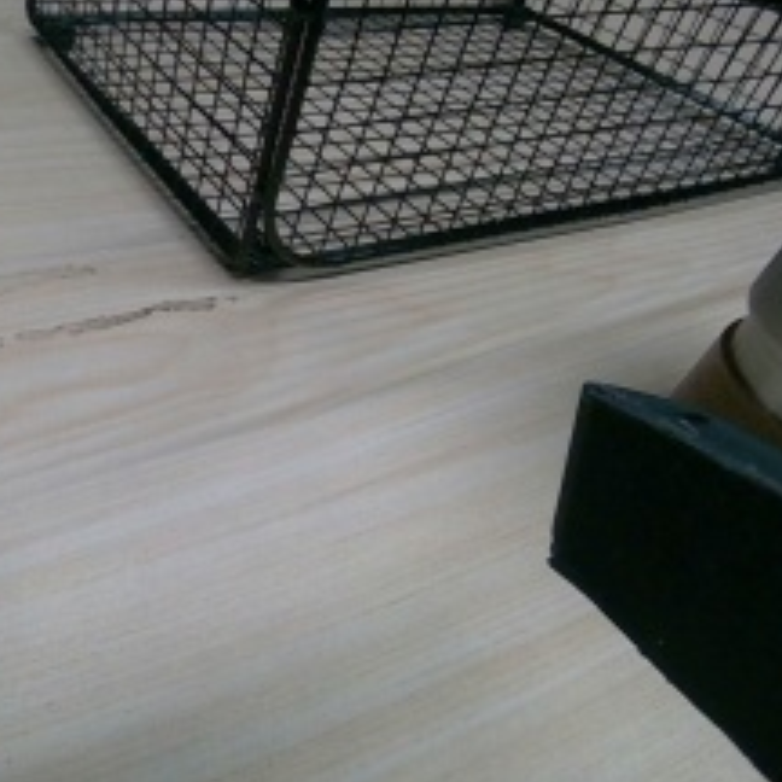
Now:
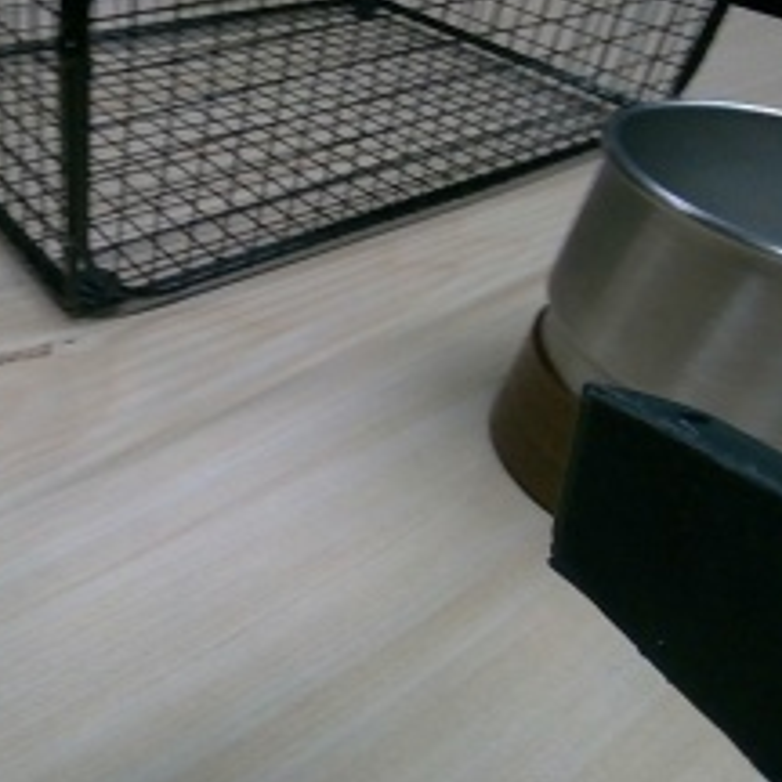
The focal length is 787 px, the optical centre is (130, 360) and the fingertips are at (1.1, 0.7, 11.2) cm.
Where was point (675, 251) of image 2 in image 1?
out of view
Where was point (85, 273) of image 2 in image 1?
[262, 233]
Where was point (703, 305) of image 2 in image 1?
out of view
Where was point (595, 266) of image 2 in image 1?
out of view
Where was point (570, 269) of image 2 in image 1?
out of view
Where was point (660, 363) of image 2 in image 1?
out of view
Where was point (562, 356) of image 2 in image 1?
[761, 371]
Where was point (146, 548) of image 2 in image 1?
[313, 503]
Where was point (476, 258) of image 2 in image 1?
[633, 275]
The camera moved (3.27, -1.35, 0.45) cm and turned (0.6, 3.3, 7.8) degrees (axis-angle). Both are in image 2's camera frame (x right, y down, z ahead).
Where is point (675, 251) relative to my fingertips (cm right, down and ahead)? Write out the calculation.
Same point in image 1: out of view, so can't triangulate
Depth ≈ 14.5 cm
Right of the camera ≈ 10.2 cm
Down from the camera ≈ -2.0 cm
From the fingertips = (right, down, depth) − fingertips = (10.2, -2.0, 14.5) − (1.1, 0.7, 11.2) = (9.1, -2.7, 3.3) cm
Would closing now pinch that exact spot? no
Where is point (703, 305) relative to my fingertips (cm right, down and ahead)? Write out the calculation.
Same point in image 1: out of view, so can't triangulate
Depth ≈ 14.5 cm
Right of the camera = (x − centre x) × depth / focal length = (703 − 130) × 14.5 / 787 = 10.6 cm
Down from the camera = (y − centre y) × depth / focal length = (305 − 360) × 14.5 / 787 = -1.0 cm
From the fingertips = (right, down, depth) − fingertips = (10.6, -1.0, 14.5) − (1.1, 0.7, 11.2) = (9.5, -1.7, 3.3) cm
Would closing now pinch that exact spot? no
